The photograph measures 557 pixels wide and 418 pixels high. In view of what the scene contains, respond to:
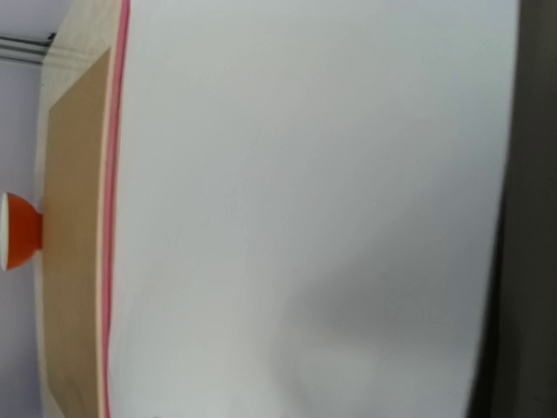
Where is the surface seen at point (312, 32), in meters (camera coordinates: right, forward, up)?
(0.015, 0.167, 0.070)

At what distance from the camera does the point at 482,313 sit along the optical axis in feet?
0.37

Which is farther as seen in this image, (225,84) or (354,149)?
(225,84)

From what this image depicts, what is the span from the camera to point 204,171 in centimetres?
22.8

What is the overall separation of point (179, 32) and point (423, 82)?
0.18 m

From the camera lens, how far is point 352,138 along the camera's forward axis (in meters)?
0.15

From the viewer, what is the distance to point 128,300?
308 millimetres

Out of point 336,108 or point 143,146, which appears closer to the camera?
point 336,108

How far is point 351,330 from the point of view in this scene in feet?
0.49

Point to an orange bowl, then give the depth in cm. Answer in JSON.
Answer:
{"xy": [17, 231], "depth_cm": 56.2}

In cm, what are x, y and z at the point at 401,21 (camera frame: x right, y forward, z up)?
(4.1, 13.5, 6.1)

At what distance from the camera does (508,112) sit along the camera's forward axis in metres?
0.11

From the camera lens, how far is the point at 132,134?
31.1 cm

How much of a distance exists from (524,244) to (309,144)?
3.50 inches

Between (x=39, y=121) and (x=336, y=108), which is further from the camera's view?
(x=39, y=121)

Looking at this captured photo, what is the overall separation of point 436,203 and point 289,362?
0.294 ft

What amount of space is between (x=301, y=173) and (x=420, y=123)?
55 millimetres

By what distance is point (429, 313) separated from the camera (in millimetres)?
126
